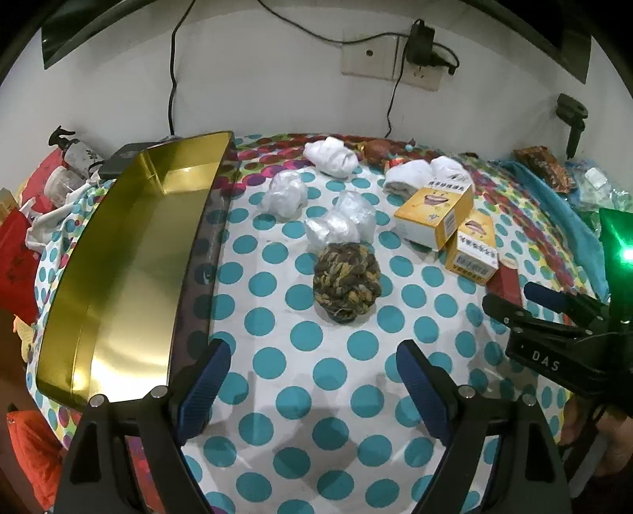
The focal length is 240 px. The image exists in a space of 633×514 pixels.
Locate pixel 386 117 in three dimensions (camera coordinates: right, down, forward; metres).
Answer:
(0.129, -0.270, 0.344)

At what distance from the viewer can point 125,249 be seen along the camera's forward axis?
0.215 metres

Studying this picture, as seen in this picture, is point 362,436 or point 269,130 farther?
point 269,130

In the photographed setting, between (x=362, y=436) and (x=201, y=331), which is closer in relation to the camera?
(x=362, y=436)

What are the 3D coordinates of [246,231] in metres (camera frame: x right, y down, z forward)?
(-0.067, -0.041, 0.236)

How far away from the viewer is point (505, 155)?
0.363 meters

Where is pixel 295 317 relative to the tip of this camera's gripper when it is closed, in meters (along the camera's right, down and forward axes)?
(-0.013, 0.000, 0.057)

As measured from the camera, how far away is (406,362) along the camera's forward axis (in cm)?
10.0

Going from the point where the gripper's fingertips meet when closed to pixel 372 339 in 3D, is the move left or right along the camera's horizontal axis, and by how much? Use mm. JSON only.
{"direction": "right", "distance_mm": 46}

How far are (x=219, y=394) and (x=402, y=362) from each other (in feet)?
0.414

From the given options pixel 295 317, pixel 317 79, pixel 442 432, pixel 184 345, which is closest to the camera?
pixel 442 432

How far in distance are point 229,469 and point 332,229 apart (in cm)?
20.1

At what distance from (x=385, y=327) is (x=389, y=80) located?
37.3 cm

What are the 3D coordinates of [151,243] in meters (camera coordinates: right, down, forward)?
(-0.175, -0.032, 0.222)

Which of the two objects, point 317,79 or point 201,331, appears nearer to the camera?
point 201,331

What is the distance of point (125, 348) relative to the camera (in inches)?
6.20

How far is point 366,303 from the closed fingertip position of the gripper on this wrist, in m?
0.050

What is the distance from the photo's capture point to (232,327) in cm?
18.0

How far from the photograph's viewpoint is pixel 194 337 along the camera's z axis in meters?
0.146

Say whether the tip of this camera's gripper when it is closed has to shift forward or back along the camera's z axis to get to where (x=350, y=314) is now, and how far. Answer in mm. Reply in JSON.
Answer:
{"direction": "forward", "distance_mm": 42}

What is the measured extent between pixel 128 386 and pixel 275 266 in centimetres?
17.0

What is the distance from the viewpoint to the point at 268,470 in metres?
0.120

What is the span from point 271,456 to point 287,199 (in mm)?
217

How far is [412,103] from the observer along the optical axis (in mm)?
315

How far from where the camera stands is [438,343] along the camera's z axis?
17.4 centimetres

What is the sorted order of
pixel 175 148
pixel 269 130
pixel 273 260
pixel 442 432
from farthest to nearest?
pixel 269 130 → pixel 175 148 → pixel 273 260 → pixel 442 432

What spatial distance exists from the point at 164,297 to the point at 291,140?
304 millimetres
